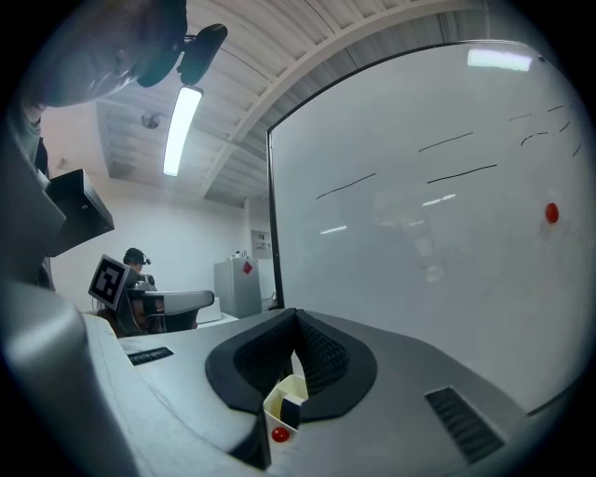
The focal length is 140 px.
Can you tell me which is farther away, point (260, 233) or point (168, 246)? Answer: point (260, 233)
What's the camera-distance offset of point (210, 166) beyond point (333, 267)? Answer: 187 centimeters
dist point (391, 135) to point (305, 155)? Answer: 22 centimeters
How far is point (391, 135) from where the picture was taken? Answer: 22 centimeters
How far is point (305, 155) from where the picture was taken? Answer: 35 centimeters
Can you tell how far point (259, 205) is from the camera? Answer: 353 centimeters
